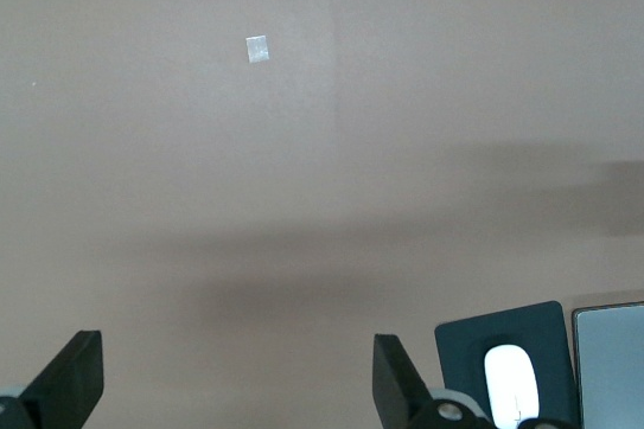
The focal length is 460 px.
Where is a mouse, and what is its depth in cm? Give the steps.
Location: (509, 384)
Opposite edges: (487, 390), (536, 382)
Apparent size = sqrt((536 - 487)**2 + (390 - 382)**2) = 50 px
True size ~ 6.1 cm
Depth = focal length * true size / apparent size = 460 * 6.1 / 50 = 56.1 cm
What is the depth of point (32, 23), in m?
0.559
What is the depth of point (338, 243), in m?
0.575
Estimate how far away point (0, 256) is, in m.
0.587
